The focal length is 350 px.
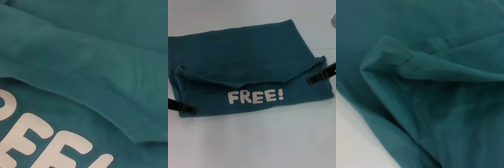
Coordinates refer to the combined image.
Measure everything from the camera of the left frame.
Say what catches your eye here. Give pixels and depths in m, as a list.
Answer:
- lettering (18, 140): 0.316 m

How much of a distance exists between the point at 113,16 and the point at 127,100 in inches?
4.25

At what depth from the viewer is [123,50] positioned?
33.0 centimetres

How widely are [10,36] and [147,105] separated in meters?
0.155

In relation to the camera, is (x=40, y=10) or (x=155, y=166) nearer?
(x=155, y=166)

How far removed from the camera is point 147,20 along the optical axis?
36.5cm

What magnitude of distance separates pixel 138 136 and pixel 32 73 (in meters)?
0.117

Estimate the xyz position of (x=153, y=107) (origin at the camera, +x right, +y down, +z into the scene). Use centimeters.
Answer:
(5.9, 2.1, 30.0)

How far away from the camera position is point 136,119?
11.83 inches

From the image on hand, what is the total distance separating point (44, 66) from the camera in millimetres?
343

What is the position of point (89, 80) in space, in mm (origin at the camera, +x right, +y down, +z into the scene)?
(5, -3, 328)

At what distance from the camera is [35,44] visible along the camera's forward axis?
13.83 inches

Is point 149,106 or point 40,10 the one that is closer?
point 149,106

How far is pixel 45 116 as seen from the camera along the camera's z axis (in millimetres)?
325

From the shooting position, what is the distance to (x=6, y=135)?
32.2 centimetres

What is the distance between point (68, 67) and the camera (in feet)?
1.108

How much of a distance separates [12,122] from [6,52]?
0.234 feet

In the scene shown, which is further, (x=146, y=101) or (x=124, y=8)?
(x=124, y=8)
